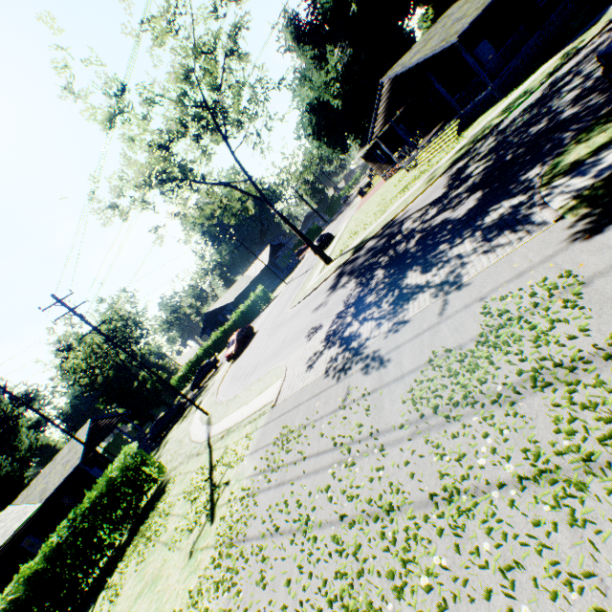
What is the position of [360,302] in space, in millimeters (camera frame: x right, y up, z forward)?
(2167, 134, 12273)

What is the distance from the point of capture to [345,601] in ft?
13.1

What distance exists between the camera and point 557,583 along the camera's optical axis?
104 inches

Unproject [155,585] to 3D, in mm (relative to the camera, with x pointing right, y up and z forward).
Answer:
(-4280, -7948, 8695)

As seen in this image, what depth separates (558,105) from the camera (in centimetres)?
1055

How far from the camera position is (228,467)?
10.9m

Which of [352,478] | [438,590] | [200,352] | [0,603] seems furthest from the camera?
[200,352]

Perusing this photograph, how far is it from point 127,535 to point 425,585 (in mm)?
17416

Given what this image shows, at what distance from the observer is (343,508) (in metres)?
5.17

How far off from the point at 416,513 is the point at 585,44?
1960 centimetres

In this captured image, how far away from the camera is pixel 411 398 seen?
5730 mm

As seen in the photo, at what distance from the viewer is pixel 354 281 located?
15438mm

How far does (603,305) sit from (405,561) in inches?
165

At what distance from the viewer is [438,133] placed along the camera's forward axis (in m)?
23.0

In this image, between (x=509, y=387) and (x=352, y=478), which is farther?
(x=352, y=478)

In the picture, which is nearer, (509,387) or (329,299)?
(509,387)

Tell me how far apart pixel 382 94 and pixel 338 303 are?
19.0 metres

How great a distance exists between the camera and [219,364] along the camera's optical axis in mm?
40094

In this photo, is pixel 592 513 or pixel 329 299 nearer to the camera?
pixel 592 513

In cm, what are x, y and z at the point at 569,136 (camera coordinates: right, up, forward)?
(714, 460, 829)

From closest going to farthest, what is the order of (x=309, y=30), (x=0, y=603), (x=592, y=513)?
(x=592, y=513) < (x=0, y=603) < (x=309, y=30)

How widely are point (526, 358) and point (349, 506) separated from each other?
3.64 m

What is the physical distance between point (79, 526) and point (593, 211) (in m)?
22.6
